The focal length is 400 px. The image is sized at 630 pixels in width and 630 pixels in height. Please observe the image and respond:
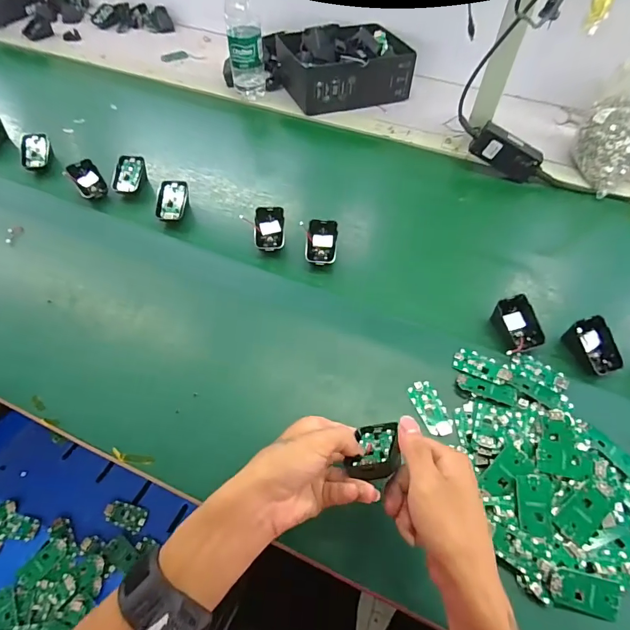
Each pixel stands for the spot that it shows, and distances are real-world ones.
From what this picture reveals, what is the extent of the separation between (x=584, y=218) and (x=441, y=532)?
0.694 metres

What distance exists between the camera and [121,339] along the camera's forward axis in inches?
20.30

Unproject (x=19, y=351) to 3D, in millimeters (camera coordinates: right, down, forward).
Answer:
(-367, 45, 499)

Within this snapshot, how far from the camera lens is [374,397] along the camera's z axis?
47.9 centimetres

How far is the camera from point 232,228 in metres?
0.639

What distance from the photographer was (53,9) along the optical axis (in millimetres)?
1109

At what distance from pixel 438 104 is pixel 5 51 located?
1.112 metres

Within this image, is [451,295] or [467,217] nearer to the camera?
[467,217]

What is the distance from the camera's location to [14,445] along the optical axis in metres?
0.645

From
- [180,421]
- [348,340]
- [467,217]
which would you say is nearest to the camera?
[180,421]

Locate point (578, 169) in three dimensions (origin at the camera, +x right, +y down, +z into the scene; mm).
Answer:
(469, -258, 714)

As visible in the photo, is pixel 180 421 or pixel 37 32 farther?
pixel 37 32

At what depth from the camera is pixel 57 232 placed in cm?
62.5

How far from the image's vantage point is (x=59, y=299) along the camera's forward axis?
0.546 meters

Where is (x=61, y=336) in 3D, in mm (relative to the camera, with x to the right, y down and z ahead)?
(-324, 27, 513)

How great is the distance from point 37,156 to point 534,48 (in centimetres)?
135.0

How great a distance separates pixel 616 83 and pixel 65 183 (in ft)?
3.321

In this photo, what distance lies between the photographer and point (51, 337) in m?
0.510

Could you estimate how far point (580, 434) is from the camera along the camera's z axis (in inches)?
16.93

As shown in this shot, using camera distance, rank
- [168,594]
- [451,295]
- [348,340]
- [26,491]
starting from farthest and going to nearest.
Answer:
[451,295] > [26,491] > [348,340] > [168,594]

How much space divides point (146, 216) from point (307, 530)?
62.3 cm

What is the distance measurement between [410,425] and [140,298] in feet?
1.323

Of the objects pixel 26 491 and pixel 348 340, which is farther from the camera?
pixel 26 491
